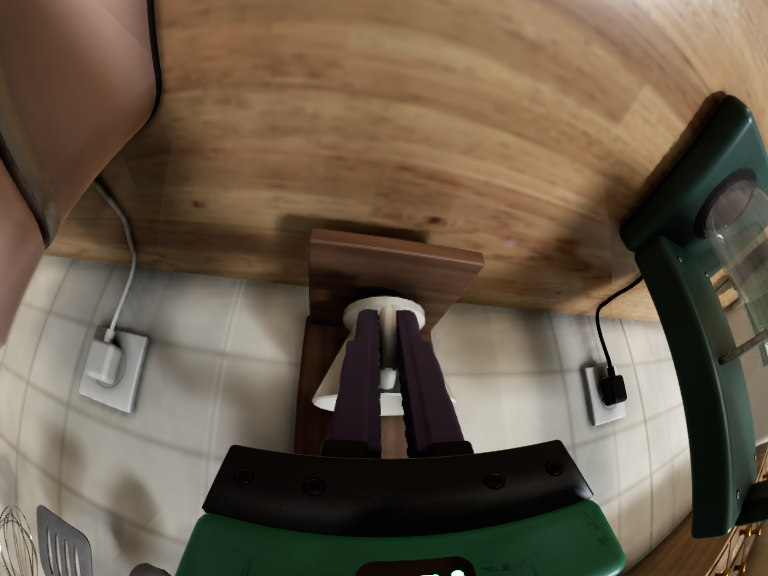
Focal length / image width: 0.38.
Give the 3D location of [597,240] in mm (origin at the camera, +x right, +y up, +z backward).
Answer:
(218, 48, -238)

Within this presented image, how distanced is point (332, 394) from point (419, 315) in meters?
0.087

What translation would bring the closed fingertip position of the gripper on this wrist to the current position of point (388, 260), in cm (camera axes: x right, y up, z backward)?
(0.1, 3.8, -2.2)

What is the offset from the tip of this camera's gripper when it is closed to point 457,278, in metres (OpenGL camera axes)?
(0.052, 0.027, -0.039)

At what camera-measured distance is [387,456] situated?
224mm

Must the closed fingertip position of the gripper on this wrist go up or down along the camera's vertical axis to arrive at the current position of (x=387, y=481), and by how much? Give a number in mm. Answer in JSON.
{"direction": "down", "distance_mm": 19}

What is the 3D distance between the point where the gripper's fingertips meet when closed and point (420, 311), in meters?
0.049

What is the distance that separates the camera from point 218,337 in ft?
0.856

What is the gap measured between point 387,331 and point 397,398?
0.112m

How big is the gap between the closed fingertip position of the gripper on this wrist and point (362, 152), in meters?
0.110

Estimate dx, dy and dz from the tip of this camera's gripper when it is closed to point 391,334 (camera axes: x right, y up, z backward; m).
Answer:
(0.002, -0.003, 0.023)

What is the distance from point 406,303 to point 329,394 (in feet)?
0.268

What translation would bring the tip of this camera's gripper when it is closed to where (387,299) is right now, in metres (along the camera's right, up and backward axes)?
(0.001, 0.012, -0.032)

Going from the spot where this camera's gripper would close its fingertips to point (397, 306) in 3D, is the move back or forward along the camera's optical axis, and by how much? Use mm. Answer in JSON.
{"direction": "forward", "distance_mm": 31}

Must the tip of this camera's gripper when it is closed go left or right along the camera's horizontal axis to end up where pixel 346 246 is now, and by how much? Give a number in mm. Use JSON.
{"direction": "left", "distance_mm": 25}

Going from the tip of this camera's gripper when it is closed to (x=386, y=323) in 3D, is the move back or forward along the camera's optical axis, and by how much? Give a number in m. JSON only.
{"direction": "back", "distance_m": 0.020}

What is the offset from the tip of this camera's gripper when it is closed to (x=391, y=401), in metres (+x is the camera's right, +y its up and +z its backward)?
(0.005, -0.075, -0.064)

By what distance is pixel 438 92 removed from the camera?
0.138 meters

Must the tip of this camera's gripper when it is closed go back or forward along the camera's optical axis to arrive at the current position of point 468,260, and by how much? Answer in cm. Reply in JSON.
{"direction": "forward", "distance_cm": 2.4}

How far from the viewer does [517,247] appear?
0.254 metres
